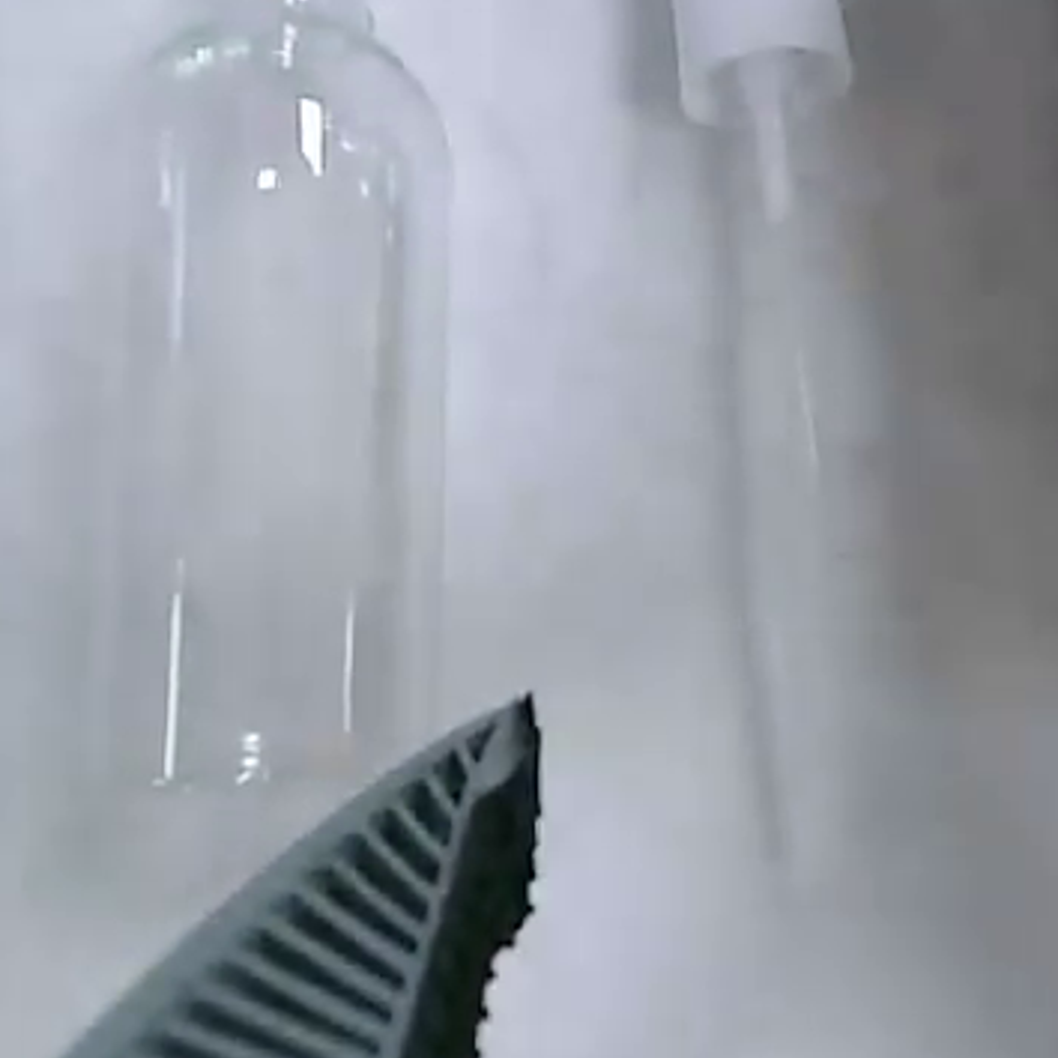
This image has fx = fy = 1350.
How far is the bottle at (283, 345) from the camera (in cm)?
19.3
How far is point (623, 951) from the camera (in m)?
0.177
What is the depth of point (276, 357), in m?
0.189
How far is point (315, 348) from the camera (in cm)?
18.9
